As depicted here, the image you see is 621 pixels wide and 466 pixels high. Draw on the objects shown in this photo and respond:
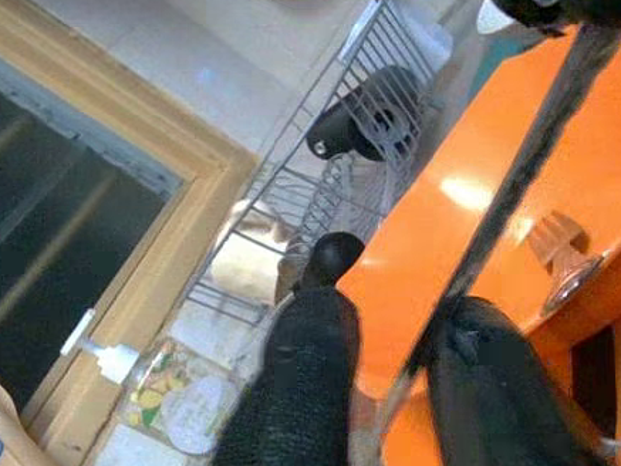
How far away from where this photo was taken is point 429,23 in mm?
616

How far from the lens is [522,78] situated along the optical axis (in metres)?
0.285

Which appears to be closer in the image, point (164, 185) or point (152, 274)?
point (152, 274)

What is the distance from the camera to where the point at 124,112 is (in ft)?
2.575

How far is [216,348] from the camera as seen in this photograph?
0.624 m

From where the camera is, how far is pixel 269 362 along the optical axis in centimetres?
7.3

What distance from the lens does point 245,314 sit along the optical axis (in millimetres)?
644

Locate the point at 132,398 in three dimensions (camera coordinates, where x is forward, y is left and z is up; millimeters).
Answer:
(446, 138, -129)

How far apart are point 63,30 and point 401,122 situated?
1.576 ft

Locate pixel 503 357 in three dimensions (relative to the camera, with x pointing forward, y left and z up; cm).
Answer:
(7.3, -2.6, -1.6)

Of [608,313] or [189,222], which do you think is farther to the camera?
[189,222]

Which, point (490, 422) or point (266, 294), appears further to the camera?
point (266, 294)

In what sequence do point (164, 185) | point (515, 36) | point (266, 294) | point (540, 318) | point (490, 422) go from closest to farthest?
point (490, 422)
point (540, 318)
point (515, 36)
point (266, 294)
point (164, 185)

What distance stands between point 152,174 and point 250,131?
14.8cm

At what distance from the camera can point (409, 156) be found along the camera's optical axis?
0.531m

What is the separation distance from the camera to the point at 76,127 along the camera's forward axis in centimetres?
78.2

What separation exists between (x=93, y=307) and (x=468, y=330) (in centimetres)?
65.4

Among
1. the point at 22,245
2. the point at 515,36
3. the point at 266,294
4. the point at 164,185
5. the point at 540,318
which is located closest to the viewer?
the point at 540,318

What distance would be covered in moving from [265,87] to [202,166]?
17.3 centimetres

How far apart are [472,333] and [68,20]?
0.827 meters

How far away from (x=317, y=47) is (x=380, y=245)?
609 mm

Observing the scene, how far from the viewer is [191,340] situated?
616 mm

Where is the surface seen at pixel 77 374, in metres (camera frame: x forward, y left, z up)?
(0.577, 0.233, -0.142)
